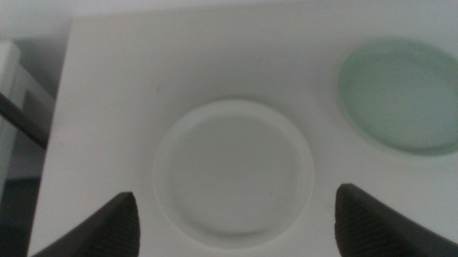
To be in line with the pale mint green bowl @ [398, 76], the fingertips should slide 0.225 m to the right.
The approach depth from the fingertips to the pale mint green bowl is about 0.332 m.
